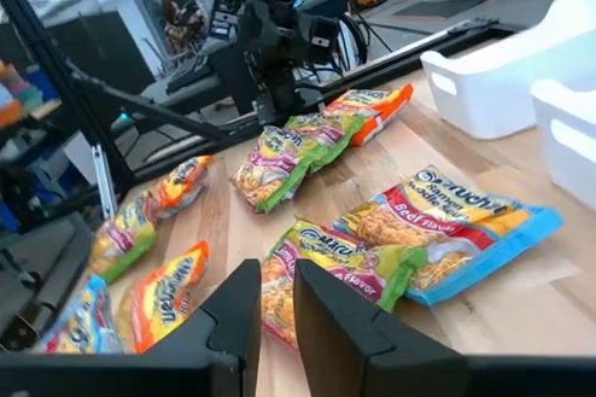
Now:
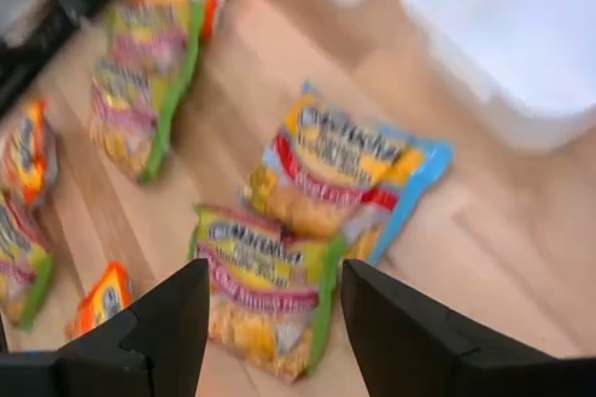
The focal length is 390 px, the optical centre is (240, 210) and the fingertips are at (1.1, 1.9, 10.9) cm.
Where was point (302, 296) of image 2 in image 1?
[365, 278]
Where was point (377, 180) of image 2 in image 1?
[474, 220]
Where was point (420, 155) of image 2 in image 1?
[525, 212]
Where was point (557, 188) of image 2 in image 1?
out of view
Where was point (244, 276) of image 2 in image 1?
[316, 261]
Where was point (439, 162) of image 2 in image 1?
[546, 224]
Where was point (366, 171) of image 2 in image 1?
[465, 214]
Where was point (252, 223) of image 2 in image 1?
[340, 237]
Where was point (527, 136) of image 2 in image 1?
out of view
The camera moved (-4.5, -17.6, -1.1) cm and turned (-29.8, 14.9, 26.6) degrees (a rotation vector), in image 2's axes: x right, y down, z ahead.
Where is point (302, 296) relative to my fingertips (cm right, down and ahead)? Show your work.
In image 1: (365, 278)
Lens distortion: small
Corrected for the turn = (365, 278) rotated by (29.8, -14.9, -26.6) degrees = (235, 34)
Parallax in y = 34 - 296 = -262 px
Pixels from centre = 34 - 210 = -176 px
Depth = (focal length * move down - pixels from centre * move ahead) / parallax = (390 * (-17.6) - (-176) * (-1.1)) / (-262) = (-6864 - 193.6) / (-262) = -7057.6 / (-262) = 26.9 cm
Right of the camera = (x - centre x) * depth / focal length = (302 - 240) * 26.9 / 390 = 4.3 cm
Down from the camera = (y - centre y) * depth / focal length = (296 - 210) * 26.9 / 390 = 5.9 cm
From the fingertips = (right, down, depth) - fingertips = (4.3, 5.9, 26.9) - (1.1, 1.9, 10.9) = (3.2, 4.0, 16.0) cm
Between the fingers? no
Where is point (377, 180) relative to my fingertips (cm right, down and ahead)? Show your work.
In image 1: (474, 220)
Lens distortion: small
Corrected for the turn = (474, 220) rotated by (29.8, -14.9, -26.6) degrees = (314, -80)
Parallax in y = -80 - 180 = -260 px
Pixels from centre = -80 - 210 = -290 px
Depth = (focal length * move down - pixels from centre * move ahead) / parallax = (390 * (-17.6) - (-290) * (-1.1)) / (-260) = (-6864 - 319) / (-260) = -7183 / (-260) = 27.6 cm
Right of the camera = (x - centre x) * depth / focal length = (377 - 240) * 27.6 / 390 = 9.7 cm
Down from the camera = (y - centre y) * depth / focal length = (180 - 210) * 27.6 / 390 = -2.1 cm
From the fingertips = (right, down, depth) - fingertips = (9.7, -2.1, 27.6) - (1.1, 1.9, 10.9) = (8.6, -4.0, 16.7) cm
Between the fingers? no
